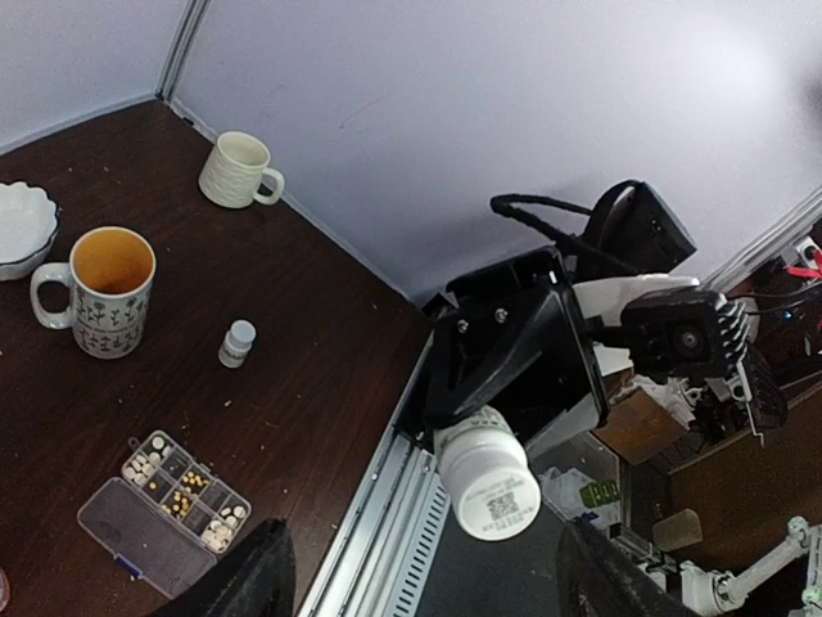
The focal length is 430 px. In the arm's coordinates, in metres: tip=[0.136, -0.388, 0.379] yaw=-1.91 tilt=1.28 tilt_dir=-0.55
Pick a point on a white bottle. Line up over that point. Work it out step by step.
White bottle: at (492, 487)
Spot straight below the gripper: (200, 606)
Gap right in the image ~ 0.021 m
Gap up in the image ~ 0.019 m
Image right, in the arm's axes = (cos(yaw), sin(yaw)) = (cos(-1.91), sin(-1.91)) = (-0.333, -0.943)
Image up, in the arm's axes = (-sin(yaw), cos(yaw)) = (0.943, -0.333)
Move = gap right * image right + gap up * image up = 0.021 * (-0.333, -0.943) + 0.019 * (0.943, -0.333) = (0.011, -0.026) m
New position = tip + move = (0.136, -0.388) + (0.011, -0.026) = (0.147, -0.414) m
Distance to move = sqrt(0.011**2 + (-0.026)**2) = 0.028 m
Lined up already (within 0.02 m)? 0.028 >= 0.02, so no
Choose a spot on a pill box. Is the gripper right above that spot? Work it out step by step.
Pill box: at (163, 517)
Spot straight below the gripper: (200, 606)
Gap right in the image ~ -0.055 m
Gap up in the image ~ 0.073 m
Image right, in the arm's axes = (cos(yaw), sin(yaw)) = (cos(-1.91), sin(-1.91)) = (-0.333, -0.943)
Image up, in the arm's axes = (-sin(yaw), cos(yaw)) = (0.943, -0.333)
Move = gap right * image right + gap up * image up = -0.055 * (-0.333, -0.943) + 0.073 * (0.943, -0.333) = (0.087, 0.028) m
New position = tip + move = (0.136, -0.388) + (0.087, 0.028) = (0.223, -0.360) m
Distance to move = sqrt(0.087**2 + 0.028**2) = 0.091 m
Lined up (within 0.02 m)? 0.091 >= 0.02, so no
